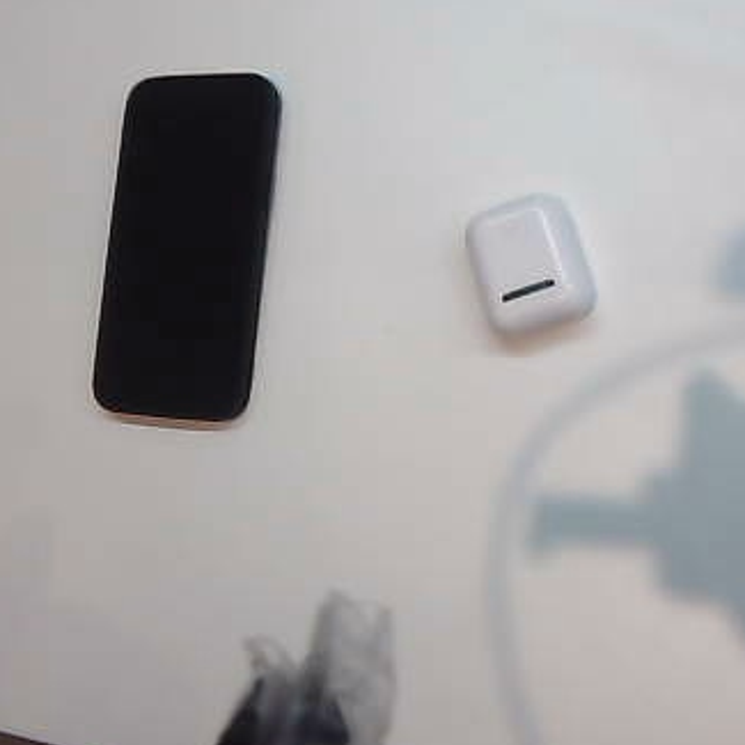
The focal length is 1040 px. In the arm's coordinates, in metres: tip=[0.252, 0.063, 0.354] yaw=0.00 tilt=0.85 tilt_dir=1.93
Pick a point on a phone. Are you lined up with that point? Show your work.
Phone: at (198, 157)
Where the gripper would land if lowered vertically: (707, 572)
Offset right in the picture: about -0.220 m
Offset up in the picture: about 0.183 m
Picture right, in the arm's axes = (cos(yaw), sin(yaw)) = (cos(0.00), sin(0.00)) = (1.000, 0.000)
Picture up, in the arm's axes = (-sin(yaw), cos(yaw)) = (0.000, 1.000)
Move = offset right * picture right + offset up * picture up = -0.220 * (1.000, 0.000) + 0.183 * (0.000, 1.000) = (-0.220, 0.183) m
New position = tip + move = (0.252, 0.063) + (-0.220, 0.183) = (0.032, 0.246) m
Distance to move = sqrt((-0.220)^2 + 0.183^2) = 0.286 m
Lined up (within 0.02 m)? 0.286 >= 0.02, so no
